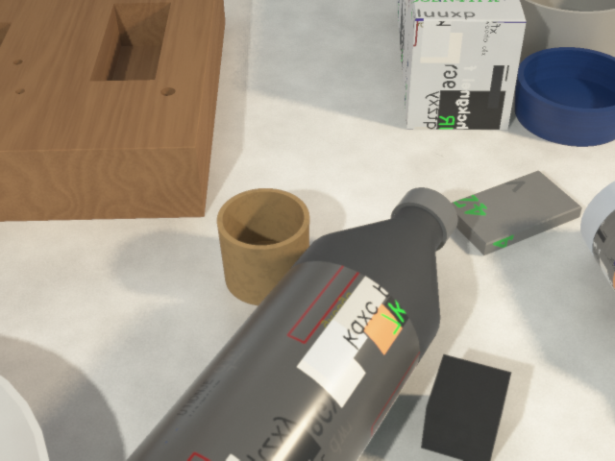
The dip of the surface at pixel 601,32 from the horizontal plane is 88 degrees.
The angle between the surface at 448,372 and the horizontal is 0 degrees.
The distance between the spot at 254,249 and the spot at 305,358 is 4 inches.
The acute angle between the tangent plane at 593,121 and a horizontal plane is 88 degrees.
